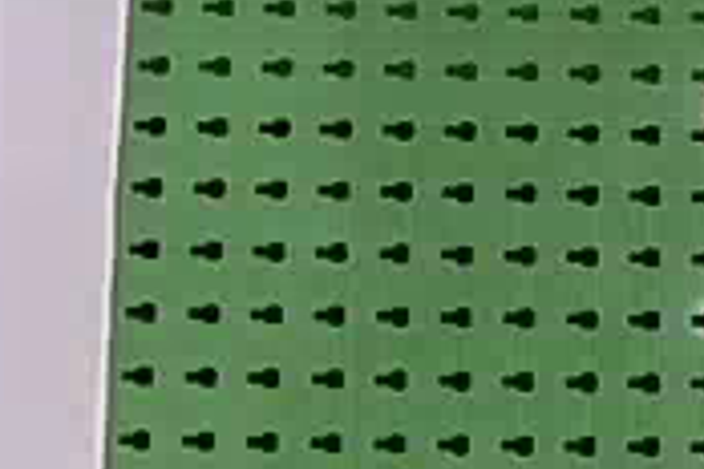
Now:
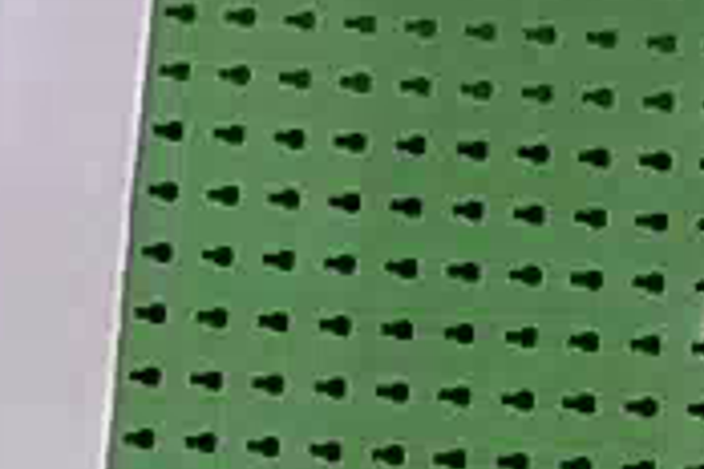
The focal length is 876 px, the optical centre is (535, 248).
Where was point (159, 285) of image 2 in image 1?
[148, 283]
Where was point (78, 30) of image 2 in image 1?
[55, 25]
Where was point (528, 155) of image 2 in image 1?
[516, 135]
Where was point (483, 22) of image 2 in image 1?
[466, 2]
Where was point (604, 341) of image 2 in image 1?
[603, 319]
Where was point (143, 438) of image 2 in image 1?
[139, 439]
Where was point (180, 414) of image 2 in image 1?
[176, 413]
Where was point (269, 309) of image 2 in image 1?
[261, 302]
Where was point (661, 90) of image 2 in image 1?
[648, 64]
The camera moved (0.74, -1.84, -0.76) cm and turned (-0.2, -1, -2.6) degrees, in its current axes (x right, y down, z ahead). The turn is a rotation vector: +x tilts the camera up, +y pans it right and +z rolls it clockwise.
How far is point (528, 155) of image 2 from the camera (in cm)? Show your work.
Match in image 1: (516, 135)
Lens distortion: small
With the camera's turn undone = (516, 135) rotated by (0.2, 1, 2.6) degrees = (536, 132)
Disparity in y = 132 - 155 = -23 px
Pixels from centre = 132 - 248 = -116 px
Depth = (focal length · move down - pixels from centre · move ahead) / disparity = (876 · (-1.84) - (-116) · (-0.76)) / (-23) = (-1611.84 - 88.16) / (-23) = -1700 / (-23) = 73.9 cm
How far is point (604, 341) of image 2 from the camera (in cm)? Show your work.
Match in image 1: (603, 319)
Lens distortion: small
With the camera's turn undone = (603, 319) rotated by (0.2, 1, 2.6) degrees = (615, 319)
Disparity in y = 319 - 341 = -22 px
Pixels from centre = 319 - 248 = 71 px
Depth = (focal length · move down - pixels from centre · move ahead) / disparity = (876 · (-1.84) - 71 · (-0.76)) / (-22) = (-1611.84 - (-53.96)) / (-22) = -1557.88 / (-22) = 70.8 cm
